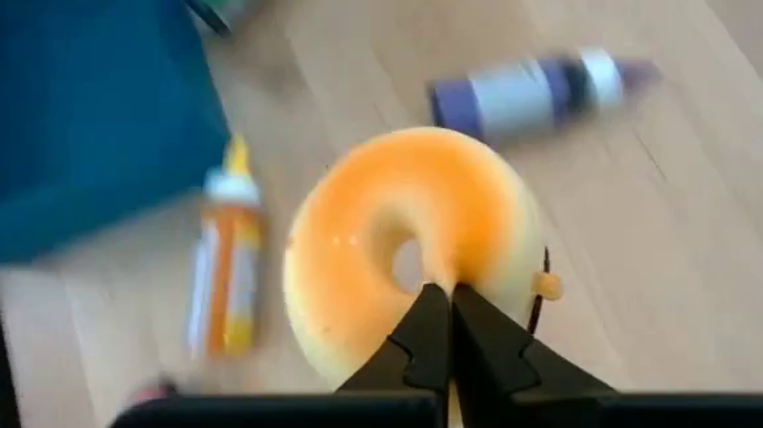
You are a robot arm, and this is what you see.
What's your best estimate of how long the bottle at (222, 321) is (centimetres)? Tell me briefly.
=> Lengthwise, the bottle at (222, 321) comes in at around 12.2 centimetres.
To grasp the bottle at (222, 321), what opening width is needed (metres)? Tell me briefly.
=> The width of the bottle at (222, 321) is 0.030 metres.
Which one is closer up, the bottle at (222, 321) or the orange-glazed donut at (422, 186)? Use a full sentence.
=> The nearer to the camera, of the bottle at (222, 321) and the orange-glazed donut at (422, 186), is the orange-glazed donut.
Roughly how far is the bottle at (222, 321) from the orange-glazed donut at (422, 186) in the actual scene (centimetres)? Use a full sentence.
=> The bottle at (222, 321) and the orange-glazed donut at (422, 186) sit about 14.8 centimetres from each other.
